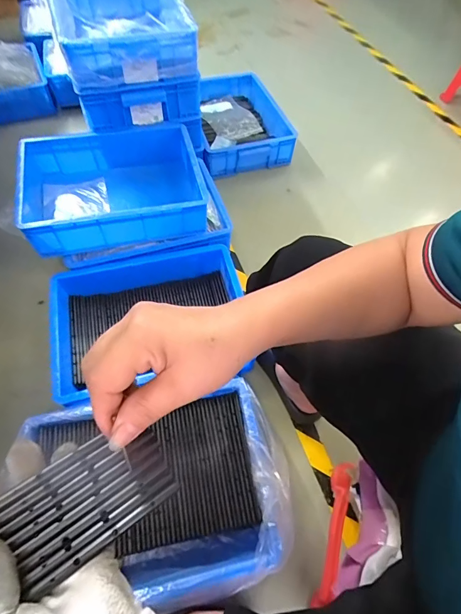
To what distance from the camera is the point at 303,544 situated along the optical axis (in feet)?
2.228

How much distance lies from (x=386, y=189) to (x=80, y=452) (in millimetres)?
1522

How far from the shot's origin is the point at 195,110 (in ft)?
3.409

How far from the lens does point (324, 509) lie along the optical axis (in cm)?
71.6

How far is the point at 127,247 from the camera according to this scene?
89.1 cm

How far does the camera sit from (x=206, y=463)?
678mm

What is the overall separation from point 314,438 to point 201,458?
25.5 centimetres

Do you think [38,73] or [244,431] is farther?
[38,73]

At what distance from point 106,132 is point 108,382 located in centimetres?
97.6

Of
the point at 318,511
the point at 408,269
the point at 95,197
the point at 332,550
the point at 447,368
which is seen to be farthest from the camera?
the point at 95,197

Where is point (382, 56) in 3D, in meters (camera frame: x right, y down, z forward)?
(0.870, -1.429, 2.007)

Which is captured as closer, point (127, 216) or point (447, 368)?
point (447, 368)

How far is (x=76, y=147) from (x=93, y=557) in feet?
3.290

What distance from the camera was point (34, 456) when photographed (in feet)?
0.832

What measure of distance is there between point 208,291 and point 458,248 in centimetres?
73.4

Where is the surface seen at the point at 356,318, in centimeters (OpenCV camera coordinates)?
(11.7, 1.0, 33.2)

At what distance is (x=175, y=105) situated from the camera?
1.011m

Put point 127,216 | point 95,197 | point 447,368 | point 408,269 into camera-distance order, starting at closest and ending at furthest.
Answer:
point 408,269, point 447,368, point 127,216, point 95,197

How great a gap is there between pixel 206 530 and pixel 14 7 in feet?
8.373

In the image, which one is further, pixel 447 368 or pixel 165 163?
pixel 165 163

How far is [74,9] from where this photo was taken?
1095mm

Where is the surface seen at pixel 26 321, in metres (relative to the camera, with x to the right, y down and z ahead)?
(-0.514, 0.035, 0.959)

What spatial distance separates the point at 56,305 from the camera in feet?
2.785
